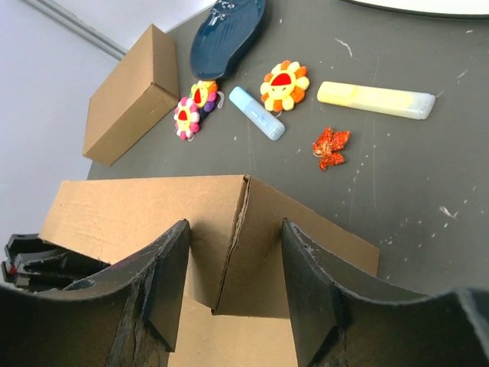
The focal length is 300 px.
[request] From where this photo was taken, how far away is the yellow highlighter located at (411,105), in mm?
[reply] 263 millimeters
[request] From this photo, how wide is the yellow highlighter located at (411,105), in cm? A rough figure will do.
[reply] 2 centimeters
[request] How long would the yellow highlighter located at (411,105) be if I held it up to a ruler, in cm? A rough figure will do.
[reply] 12 centimeters
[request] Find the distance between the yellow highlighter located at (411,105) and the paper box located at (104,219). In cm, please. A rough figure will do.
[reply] 27 centimeters
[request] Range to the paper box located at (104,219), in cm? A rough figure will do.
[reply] 22 centimeters
